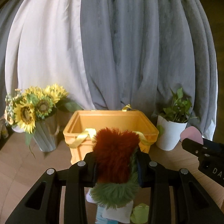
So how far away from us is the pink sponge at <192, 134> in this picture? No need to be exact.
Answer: 14 centimetres
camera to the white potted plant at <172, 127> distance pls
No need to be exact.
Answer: 36 centimetres
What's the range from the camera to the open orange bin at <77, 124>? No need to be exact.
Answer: 39 centimetres
